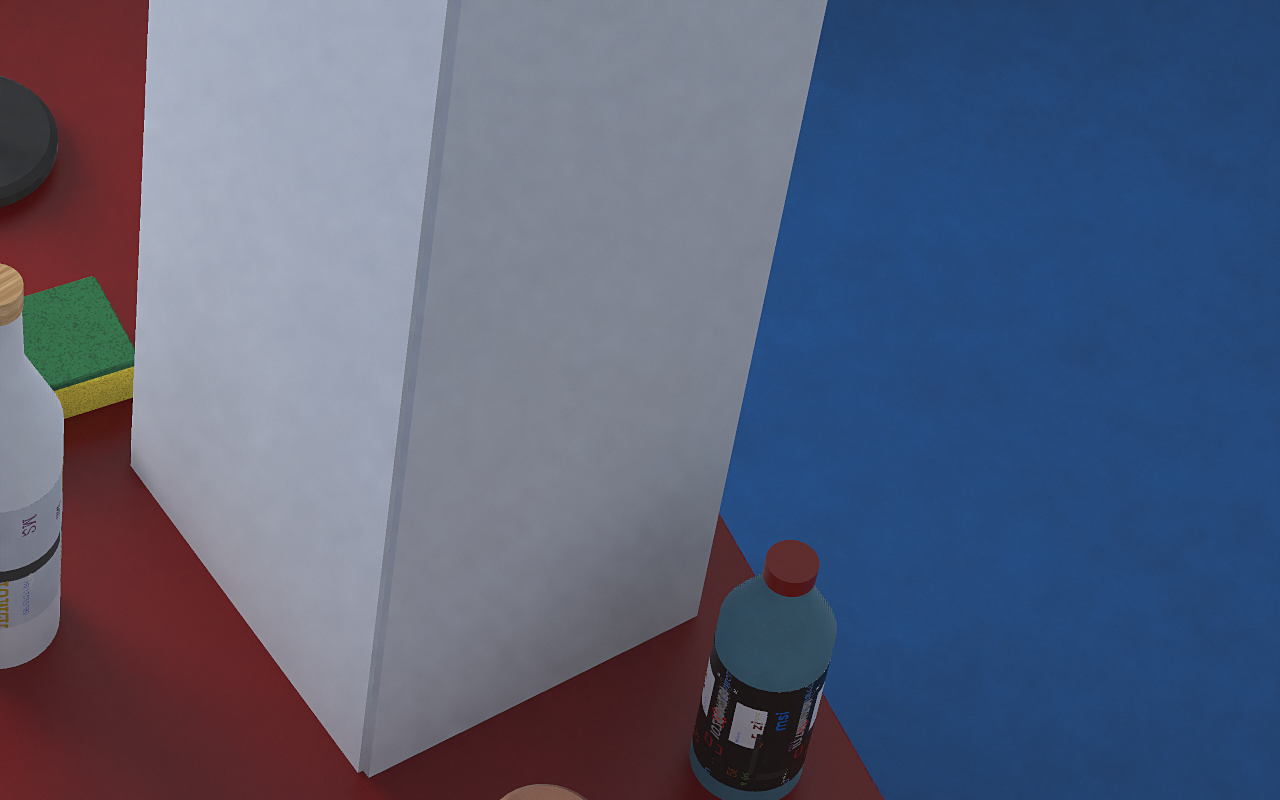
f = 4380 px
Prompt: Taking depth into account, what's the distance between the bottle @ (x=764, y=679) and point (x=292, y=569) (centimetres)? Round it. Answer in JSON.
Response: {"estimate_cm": 28}

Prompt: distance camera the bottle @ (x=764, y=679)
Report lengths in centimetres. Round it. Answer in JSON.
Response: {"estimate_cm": 245}

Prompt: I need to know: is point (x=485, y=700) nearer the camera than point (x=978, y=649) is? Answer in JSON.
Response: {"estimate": true}

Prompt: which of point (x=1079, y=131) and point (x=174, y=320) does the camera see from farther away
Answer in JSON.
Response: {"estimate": "point (x=1079, y=131)"}

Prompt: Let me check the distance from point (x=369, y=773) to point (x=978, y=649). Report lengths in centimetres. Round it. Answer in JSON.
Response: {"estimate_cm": 129}

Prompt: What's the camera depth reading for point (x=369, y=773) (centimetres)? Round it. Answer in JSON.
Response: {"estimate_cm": 253}

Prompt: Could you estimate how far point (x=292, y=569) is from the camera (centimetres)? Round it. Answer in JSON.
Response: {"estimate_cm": 249}

